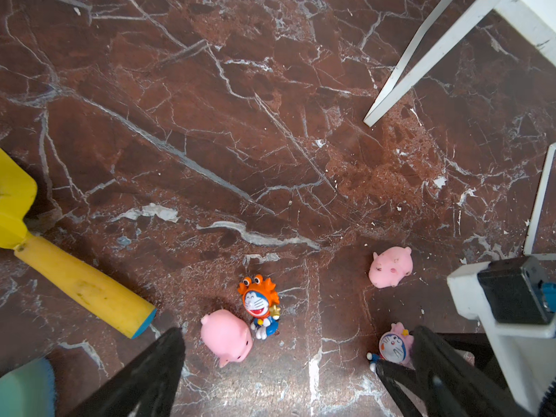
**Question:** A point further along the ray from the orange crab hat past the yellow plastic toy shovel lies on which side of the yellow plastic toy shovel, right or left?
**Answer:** left

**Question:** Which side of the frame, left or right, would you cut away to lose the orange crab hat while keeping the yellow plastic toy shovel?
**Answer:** right

